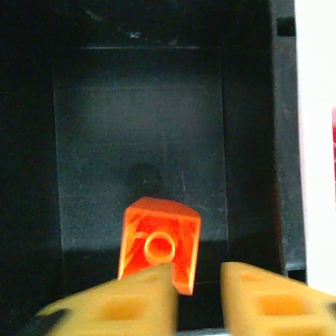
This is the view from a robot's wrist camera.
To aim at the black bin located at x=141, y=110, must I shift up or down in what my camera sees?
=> up
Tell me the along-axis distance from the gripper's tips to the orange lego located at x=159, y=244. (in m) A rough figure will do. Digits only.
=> 0.03
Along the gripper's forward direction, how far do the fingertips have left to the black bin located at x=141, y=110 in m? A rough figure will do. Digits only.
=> 0.10
